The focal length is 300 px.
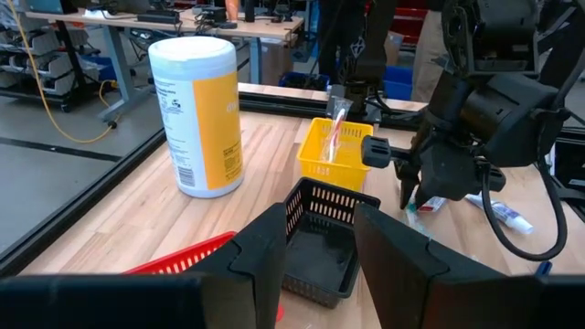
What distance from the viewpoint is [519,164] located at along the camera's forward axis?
275mm

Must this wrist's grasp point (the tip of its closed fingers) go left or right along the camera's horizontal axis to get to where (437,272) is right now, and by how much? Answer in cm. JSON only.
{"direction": "right", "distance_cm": 1.8}

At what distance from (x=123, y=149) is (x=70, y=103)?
3.194 ft

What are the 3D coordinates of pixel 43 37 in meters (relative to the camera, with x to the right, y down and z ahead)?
(-1.988, -1.031, 2.317)

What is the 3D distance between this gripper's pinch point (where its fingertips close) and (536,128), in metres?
0.252

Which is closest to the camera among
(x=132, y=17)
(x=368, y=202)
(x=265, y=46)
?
(x=368, y=202)

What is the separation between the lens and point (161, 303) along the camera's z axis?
1.37 inches

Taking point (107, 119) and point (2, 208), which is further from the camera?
point (107, 119)

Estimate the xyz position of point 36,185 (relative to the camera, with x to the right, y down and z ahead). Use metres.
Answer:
(-1.583, 0.114, 1.791)

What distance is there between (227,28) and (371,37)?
157.6 centimetres

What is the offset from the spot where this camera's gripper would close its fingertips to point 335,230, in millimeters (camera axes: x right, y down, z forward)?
(47, 69, 300)

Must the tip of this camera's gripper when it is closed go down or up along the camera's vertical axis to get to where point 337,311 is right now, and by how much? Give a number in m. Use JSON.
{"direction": "down", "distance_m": 0.134}

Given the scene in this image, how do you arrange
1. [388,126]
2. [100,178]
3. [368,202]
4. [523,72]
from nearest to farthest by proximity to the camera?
[523,72] < [368,202] < [100,178] < [388,126]

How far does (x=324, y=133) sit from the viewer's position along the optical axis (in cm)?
56.5

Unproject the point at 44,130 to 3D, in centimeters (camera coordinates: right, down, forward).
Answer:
(-200.1, -29.6, 233.8)

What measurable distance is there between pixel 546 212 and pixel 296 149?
424 millimetres

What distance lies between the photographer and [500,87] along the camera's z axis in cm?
27.1

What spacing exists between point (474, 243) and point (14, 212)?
215.8 centimetres

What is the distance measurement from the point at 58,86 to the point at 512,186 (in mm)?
3171

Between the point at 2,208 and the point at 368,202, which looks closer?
the point at 368,202

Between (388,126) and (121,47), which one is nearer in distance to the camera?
(388,126)

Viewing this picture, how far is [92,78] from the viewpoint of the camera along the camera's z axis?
2792 mm

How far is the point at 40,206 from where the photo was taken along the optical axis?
1.653 m

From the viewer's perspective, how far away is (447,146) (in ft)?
1.098

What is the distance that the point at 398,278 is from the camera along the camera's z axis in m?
0.071

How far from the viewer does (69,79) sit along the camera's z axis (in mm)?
2579

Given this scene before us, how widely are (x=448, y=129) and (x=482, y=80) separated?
6.3 cm
